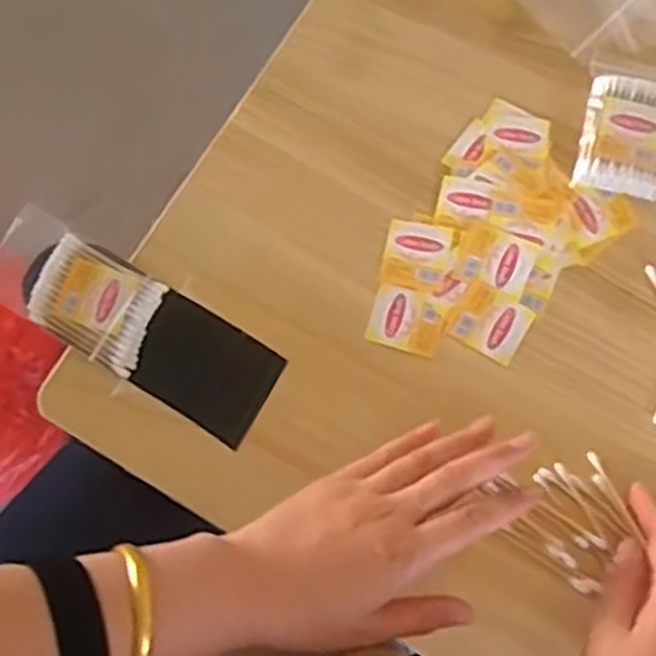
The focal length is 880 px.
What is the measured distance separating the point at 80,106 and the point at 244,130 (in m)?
0.780

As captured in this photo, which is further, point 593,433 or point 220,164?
point 220,164

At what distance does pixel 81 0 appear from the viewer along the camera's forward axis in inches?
48.77

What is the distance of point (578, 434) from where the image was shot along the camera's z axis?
1.720 ft

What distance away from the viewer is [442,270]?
55.1 cm

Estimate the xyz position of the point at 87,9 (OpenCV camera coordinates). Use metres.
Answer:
(-0.344, -0.456, 1.249)

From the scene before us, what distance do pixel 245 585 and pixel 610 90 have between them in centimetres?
38.2

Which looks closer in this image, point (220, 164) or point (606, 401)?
point (606, 401)

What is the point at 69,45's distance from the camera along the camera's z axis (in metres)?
1.248

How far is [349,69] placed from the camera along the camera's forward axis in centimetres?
59.6

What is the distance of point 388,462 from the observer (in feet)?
1.559

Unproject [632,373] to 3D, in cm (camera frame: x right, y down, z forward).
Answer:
(18.0, 2.7, 53.3)

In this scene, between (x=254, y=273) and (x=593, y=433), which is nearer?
(x=593, y=433)

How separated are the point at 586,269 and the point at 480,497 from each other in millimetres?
171

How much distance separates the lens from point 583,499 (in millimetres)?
505

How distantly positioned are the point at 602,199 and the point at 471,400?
151mm

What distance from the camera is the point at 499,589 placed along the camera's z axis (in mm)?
527

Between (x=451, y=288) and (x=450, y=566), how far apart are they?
0.168 m

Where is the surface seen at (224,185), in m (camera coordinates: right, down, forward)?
(-0.071, -0.097, 0.598)

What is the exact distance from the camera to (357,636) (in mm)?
428

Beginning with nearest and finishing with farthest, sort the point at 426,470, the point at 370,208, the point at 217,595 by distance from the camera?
the point at 217,595, the point at 426,470, the point at 370,208

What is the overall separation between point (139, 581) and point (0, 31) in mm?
1011

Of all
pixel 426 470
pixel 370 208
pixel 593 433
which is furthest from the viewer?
pixel 370 208
